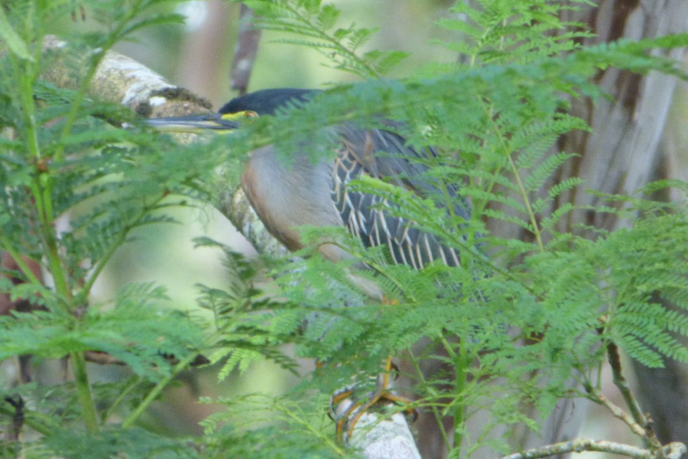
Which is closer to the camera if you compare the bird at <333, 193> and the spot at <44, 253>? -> spot at <44, 253>
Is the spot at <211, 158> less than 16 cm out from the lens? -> no
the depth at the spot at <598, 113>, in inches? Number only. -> 26.0
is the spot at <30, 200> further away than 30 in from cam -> no
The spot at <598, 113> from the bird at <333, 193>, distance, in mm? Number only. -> 160
